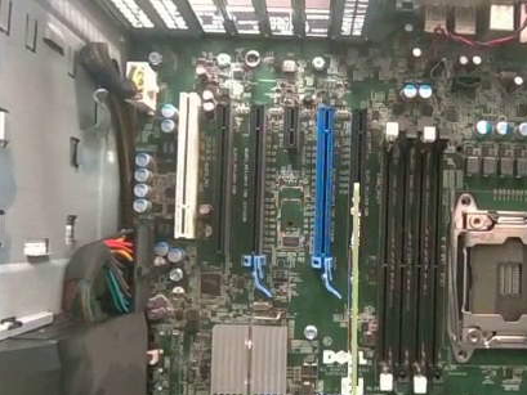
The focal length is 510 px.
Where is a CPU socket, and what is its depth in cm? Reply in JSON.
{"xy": [512, 266], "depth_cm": 31.1}
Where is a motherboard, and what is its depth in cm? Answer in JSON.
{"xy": [477, 335], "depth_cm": 30.7}
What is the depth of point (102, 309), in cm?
26.4
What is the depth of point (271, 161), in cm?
31.2
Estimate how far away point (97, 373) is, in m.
0.219
